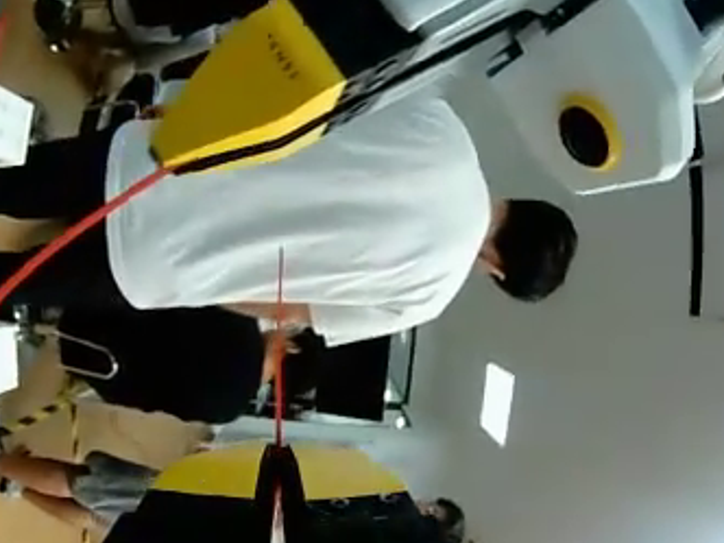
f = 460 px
Q: What's the straight distance from the spot at (380, 275) over to the spot at (86, 417) in cm? Round it. Leave out the unit.
A: 194
Q: The spot at (251, 49) vs the spot at (73, 478), which is nearer the lens?
A: spot at (251, 49)
Q: If you stretched a string from the spot at (299, 70) straight to the spot at (188, 22), how long would it be in cm? Round it. Leave out the unit.
A: 152
Q: From where this photo was taken, how far away is the spot at (121, 483) in cm? Round it. Leave out the unit.
A: 110
Q: The spot at (73, 478) from the spot at (251, 49), distance in cm? Round it. Leave out the unit.
A: 148
Q: How big is the depth gap between the spot at (86, 417) and the spot at (299, 70) in cm? Round it. Leave out the unit.
A: 182
Q: How far from the camera would you say the spot at (380, 275) is in cm? Round it. Leave out the unit.
A: 77
